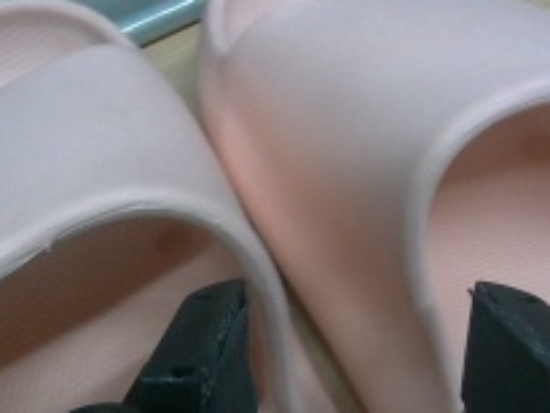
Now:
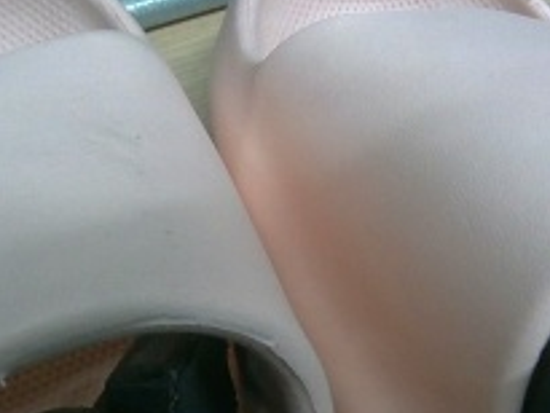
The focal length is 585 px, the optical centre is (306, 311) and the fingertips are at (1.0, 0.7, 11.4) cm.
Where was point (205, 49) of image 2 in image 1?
[190, 55]
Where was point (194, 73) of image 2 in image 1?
[185, 76]
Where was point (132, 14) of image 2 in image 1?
[130, 34]
